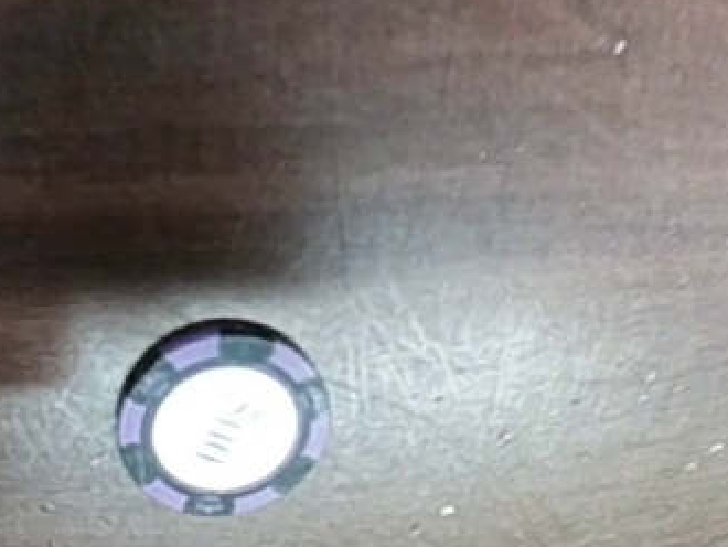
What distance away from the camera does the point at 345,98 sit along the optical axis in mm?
121

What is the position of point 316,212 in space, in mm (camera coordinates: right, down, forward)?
(-8, -10, 126)

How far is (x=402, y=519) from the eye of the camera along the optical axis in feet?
0.522

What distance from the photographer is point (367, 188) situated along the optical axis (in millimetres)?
128

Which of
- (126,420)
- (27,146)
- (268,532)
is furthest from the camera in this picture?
(268,532)

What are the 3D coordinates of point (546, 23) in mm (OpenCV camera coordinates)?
(34, -45, 129)

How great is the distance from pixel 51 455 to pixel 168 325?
34 mm

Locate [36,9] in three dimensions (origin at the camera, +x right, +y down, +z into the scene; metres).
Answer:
(-0.049, -0.039, 0.099)

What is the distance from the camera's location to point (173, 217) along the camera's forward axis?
0.387ft

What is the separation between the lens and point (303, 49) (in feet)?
0.379

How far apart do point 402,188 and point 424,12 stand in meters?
0.031

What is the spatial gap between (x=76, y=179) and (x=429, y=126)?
61mm

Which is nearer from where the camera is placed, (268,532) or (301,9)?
(301,9)

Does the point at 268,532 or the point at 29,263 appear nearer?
the point at 29,263

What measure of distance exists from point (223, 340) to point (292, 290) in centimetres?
1.5

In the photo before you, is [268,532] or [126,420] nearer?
[126,420]

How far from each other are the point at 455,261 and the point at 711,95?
0.070 metres

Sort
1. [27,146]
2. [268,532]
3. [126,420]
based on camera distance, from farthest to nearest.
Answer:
1. [268,532]
2. [126,420]
3. [27,146]

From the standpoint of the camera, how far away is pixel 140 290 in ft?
0.395

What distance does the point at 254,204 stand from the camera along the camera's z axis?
12.2 cm

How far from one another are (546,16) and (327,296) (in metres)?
0.065

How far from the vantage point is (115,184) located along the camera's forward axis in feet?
0.370

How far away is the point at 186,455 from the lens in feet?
0.433
